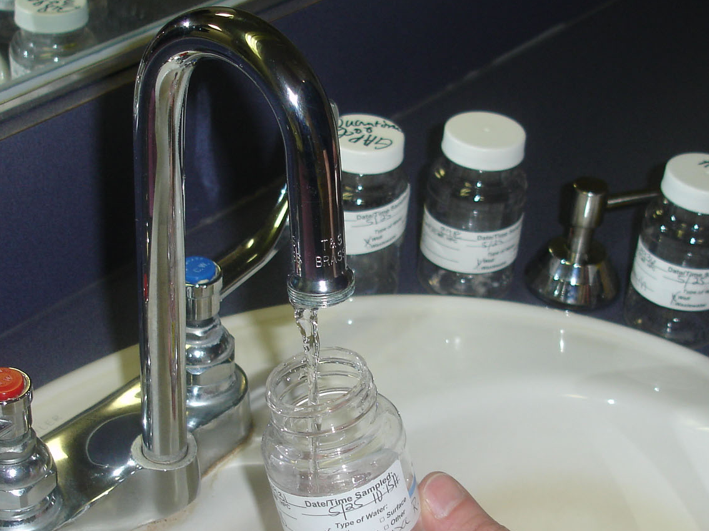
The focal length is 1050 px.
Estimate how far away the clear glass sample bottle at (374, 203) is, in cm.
66.1
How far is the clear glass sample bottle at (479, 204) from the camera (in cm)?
70.2
